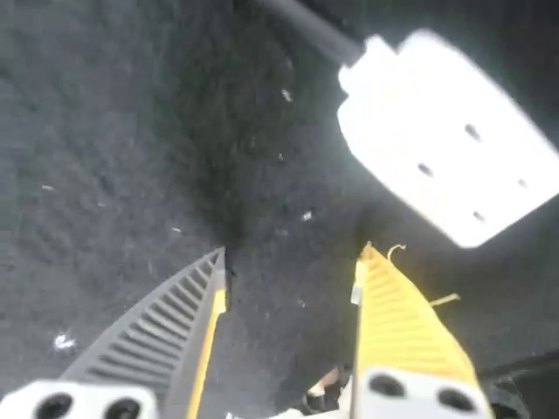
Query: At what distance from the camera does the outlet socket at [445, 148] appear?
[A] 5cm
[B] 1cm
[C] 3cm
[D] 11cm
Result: [D] 11cm
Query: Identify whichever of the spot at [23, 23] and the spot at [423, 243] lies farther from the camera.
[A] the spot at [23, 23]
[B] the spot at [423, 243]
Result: [B] the spot at [423, 243]
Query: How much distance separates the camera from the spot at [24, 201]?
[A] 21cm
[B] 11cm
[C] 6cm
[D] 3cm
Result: [B] 11cm
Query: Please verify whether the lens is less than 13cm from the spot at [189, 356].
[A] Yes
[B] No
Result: [A] Yes
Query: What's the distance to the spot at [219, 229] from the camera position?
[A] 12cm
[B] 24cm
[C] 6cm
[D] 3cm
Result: [A] 12cm
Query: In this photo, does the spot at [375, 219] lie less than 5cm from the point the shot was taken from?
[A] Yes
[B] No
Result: [B] No
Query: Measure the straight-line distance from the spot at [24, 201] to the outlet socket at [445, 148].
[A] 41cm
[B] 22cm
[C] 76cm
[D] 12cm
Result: [D] 12cm
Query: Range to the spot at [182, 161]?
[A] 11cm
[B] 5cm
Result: [A] 11cm
